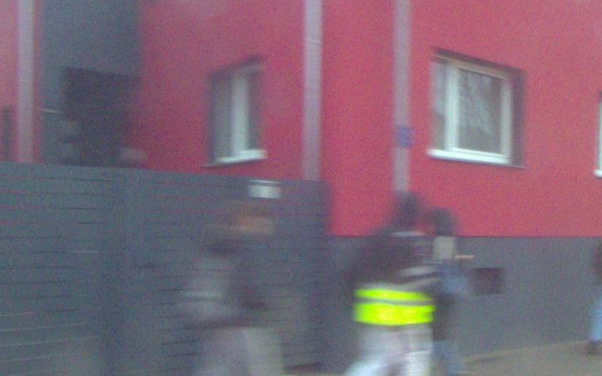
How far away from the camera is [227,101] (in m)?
10.1

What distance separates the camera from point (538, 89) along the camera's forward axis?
375 inches

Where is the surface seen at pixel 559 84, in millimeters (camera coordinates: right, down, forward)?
(3461, -1323, 9837)

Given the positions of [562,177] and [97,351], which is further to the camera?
[562,177]

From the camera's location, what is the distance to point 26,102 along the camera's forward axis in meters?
11.3

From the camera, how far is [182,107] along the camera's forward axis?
10606mm

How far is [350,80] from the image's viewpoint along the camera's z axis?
745 cm

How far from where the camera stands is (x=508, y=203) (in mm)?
9087

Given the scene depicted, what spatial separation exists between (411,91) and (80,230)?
12.8 ft

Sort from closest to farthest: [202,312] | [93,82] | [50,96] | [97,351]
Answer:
1. [202,312]
2. [97,351]
3. [50,96]
4. [93,82]

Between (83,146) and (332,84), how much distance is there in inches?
243

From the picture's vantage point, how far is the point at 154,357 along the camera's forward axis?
611 centimetres

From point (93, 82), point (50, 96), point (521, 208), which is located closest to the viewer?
point (521, 208)

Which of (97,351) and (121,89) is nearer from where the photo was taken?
(97,351)

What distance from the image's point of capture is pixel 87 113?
40.5ft

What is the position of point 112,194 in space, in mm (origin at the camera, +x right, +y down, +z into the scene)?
(-1509, 56, 5953)

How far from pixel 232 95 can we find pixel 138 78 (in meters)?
2.65

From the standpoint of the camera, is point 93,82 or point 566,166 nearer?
point 566,166

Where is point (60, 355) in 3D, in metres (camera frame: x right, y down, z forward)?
(-1.86, 1.26, 5.65)

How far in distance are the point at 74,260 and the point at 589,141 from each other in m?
7.45

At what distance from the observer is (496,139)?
9631 mm

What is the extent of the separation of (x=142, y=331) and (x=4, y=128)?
8691mm

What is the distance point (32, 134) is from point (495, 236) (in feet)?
23.1
